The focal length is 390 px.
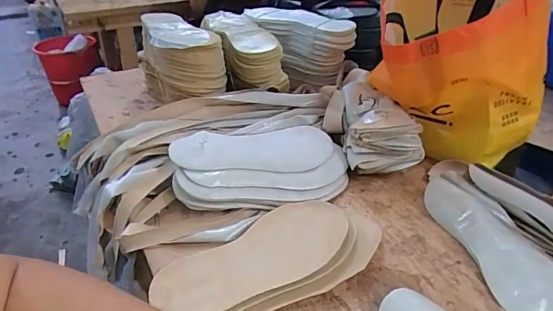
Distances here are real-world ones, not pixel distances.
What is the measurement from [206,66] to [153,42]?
0.313ft

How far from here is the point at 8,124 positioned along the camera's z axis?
7.288ft

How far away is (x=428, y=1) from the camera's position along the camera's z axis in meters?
0.675

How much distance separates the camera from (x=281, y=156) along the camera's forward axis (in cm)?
54.6

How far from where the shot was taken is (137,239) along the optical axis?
0.457 meters

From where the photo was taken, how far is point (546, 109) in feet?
2.565

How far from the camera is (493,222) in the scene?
48.2 cm

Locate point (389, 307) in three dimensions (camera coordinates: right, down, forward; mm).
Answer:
(112, 151, 396)

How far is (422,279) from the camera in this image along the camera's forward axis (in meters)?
0.439

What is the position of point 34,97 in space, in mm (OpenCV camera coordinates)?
(-1587, -382, 2452)

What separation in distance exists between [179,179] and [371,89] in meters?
0.331

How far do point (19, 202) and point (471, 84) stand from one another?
1782 millimetres

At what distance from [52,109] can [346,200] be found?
7.486 feet

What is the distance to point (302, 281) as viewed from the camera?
0.408m

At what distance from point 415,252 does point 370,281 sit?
0.078 m

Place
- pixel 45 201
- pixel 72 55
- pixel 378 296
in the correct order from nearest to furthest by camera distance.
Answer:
pixel 378 296 → pixel 45 201 → pixel 72 55

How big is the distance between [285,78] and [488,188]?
373 millimetres

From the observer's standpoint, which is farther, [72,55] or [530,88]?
[72,55]

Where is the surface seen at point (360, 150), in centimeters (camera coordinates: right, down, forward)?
(12.1, -0.7, 57.1)

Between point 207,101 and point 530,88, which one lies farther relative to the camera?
point 207,101

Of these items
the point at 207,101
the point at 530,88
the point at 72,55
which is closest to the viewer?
the point at 530,88

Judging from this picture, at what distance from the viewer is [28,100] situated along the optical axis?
2413 mm

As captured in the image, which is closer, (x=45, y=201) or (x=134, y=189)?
(x=134, y=189)
